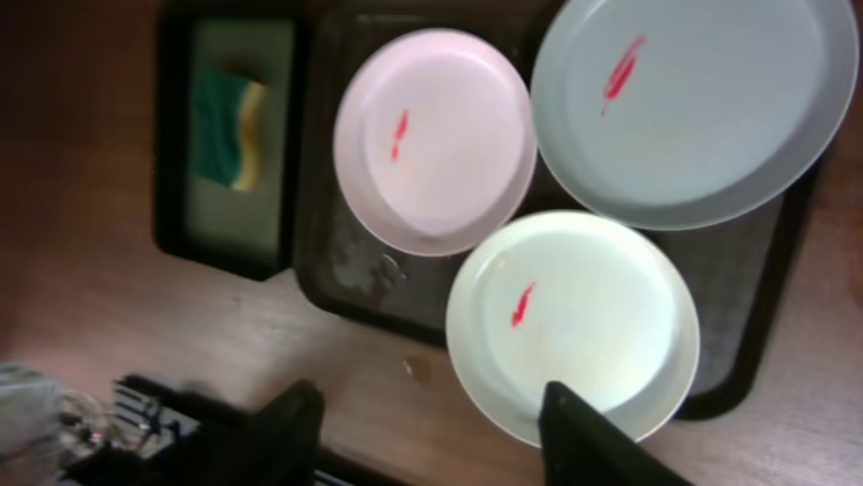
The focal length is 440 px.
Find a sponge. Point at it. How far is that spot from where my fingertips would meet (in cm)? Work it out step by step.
Where the fingertips would meet: pixel (426, 402), depth: about 9.5 cm
Sponge: pixel (225, 93), depth: about 44.8 cm
Forward = object depth - fingertip depth = 44.8 - 9.5 = 35.3 cm
Right of the fingertips: about -20.7 cm
Down from the fingertips: about -18.6 cm
Distance = sqrt(forward^2 + right^2 + down^2) = sqrt(35.3^2 + (-20.7)^2 + (-18.6)^2) = 45.0 cm
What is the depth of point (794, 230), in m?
0.292
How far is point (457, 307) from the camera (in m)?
0.371
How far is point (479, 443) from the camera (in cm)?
40.5
